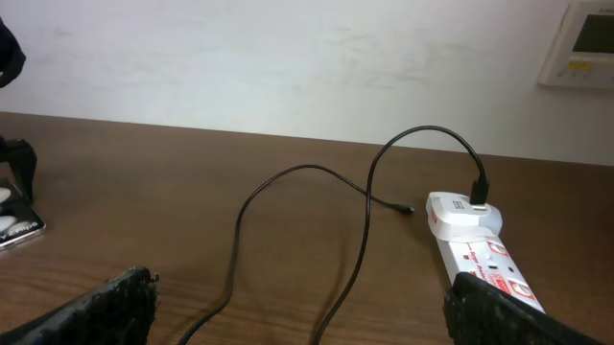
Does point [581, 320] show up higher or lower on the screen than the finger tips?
lower
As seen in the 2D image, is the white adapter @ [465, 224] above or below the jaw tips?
above
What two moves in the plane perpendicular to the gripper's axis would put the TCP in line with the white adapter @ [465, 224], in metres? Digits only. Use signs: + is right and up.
(0.170, -0.117)
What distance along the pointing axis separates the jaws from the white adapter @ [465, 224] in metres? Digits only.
0.206
